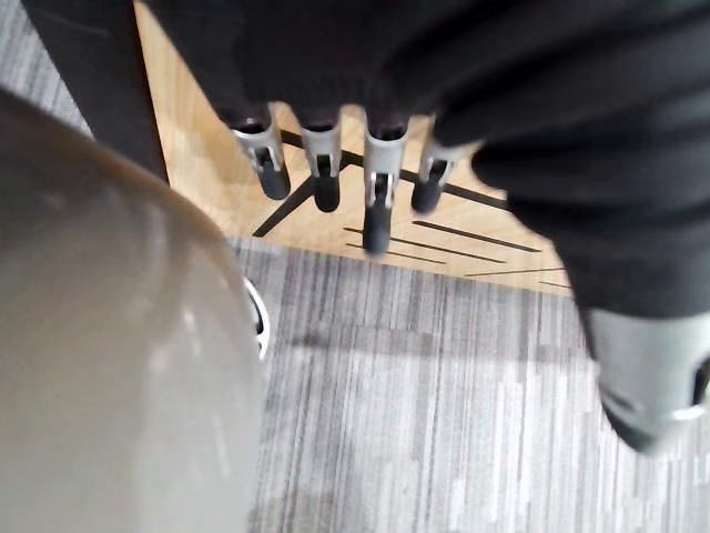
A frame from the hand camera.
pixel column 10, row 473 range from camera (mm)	70
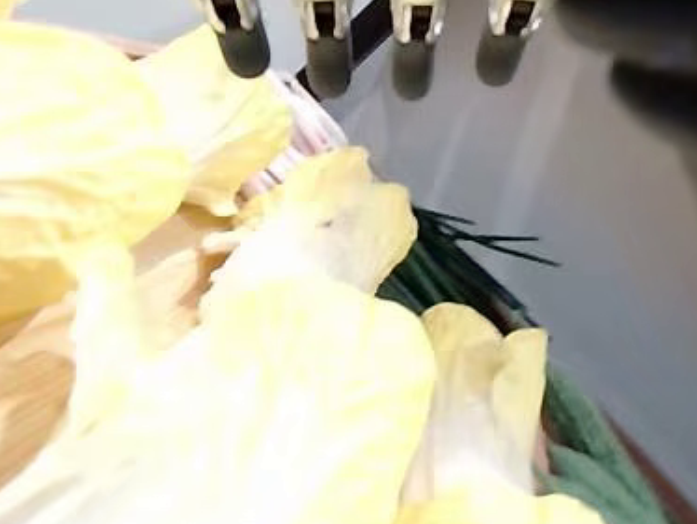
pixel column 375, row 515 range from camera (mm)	155
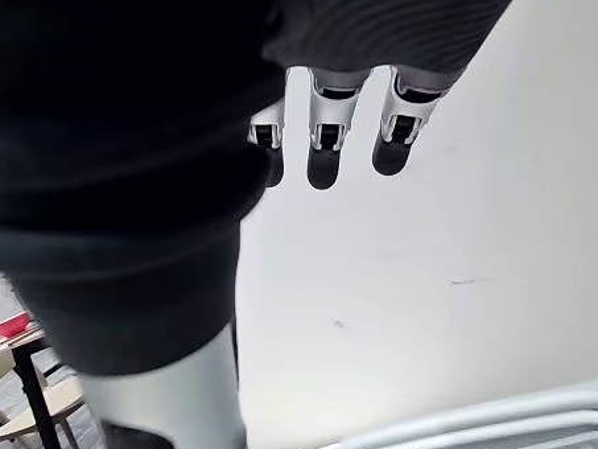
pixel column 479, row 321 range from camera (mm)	588
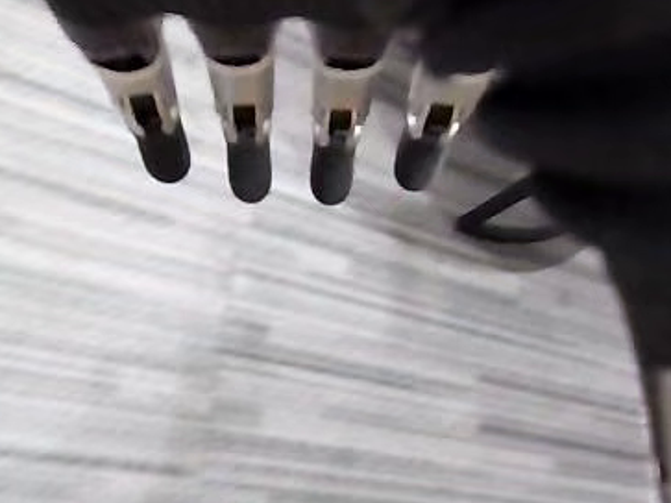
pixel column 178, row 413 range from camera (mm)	578
